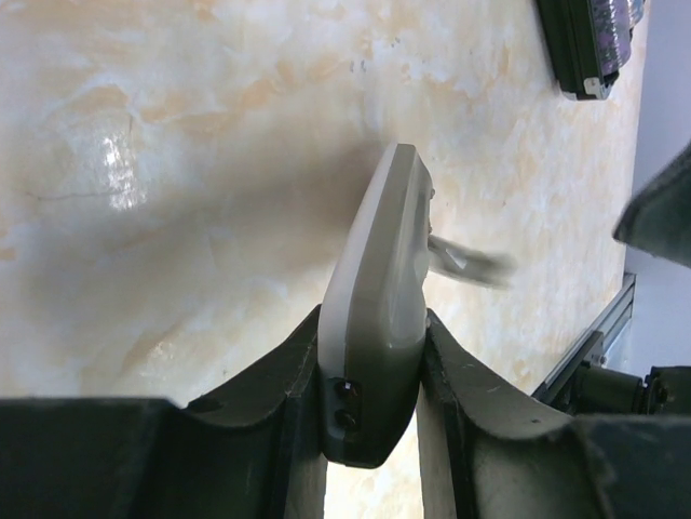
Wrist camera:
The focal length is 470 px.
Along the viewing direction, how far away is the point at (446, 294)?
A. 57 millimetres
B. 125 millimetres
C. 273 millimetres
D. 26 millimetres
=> C
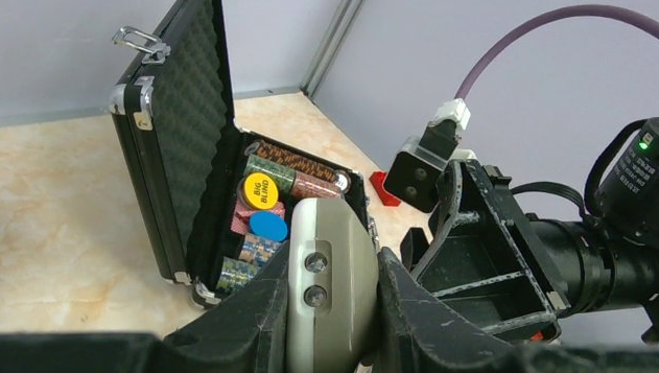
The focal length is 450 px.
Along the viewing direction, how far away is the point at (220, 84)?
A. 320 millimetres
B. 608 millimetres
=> B
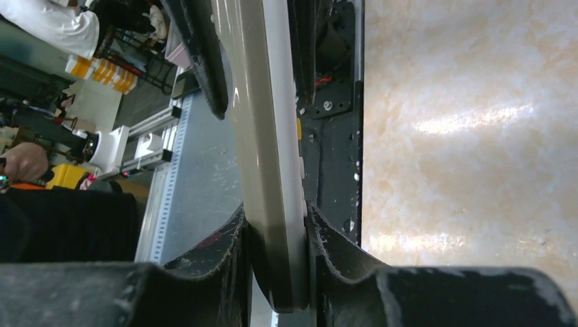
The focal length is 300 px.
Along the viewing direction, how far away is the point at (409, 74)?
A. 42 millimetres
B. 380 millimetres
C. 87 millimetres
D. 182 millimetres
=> B
